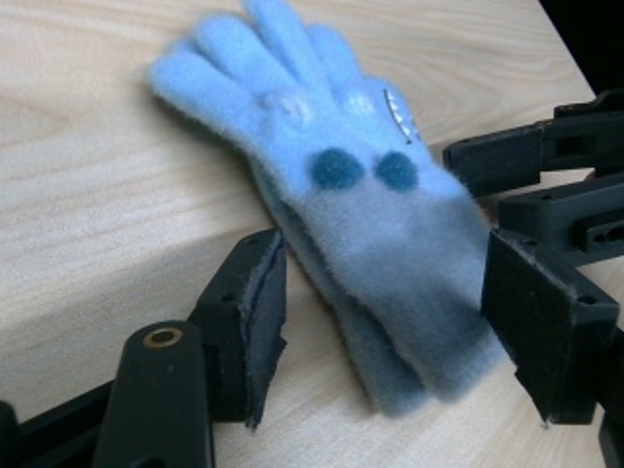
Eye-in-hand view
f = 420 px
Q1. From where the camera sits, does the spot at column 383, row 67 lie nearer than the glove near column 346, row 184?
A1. No.

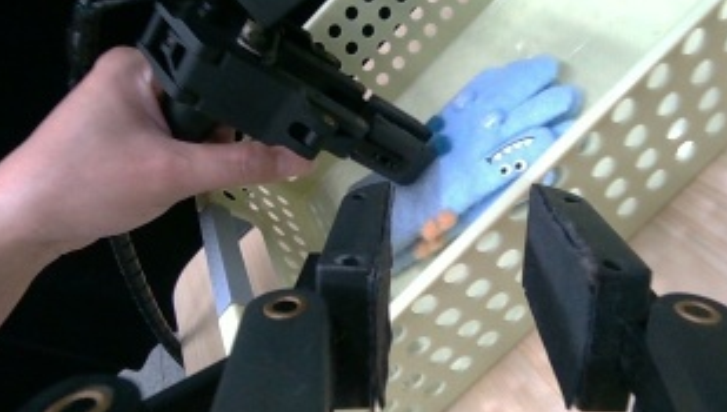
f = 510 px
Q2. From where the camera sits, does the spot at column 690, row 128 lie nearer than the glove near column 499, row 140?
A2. Yes.

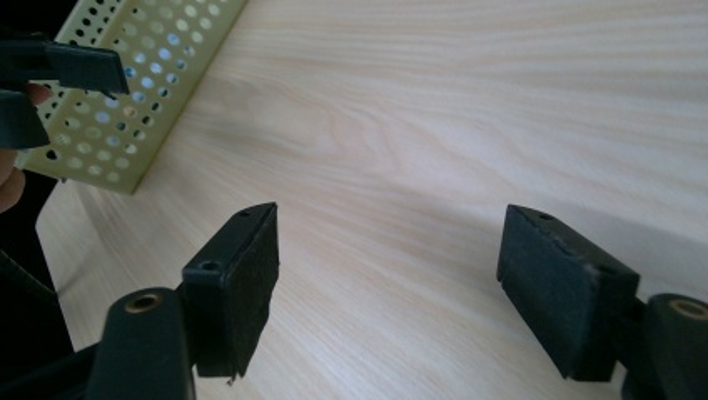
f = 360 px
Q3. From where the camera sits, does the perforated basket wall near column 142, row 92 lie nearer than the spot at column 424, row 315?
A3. No.

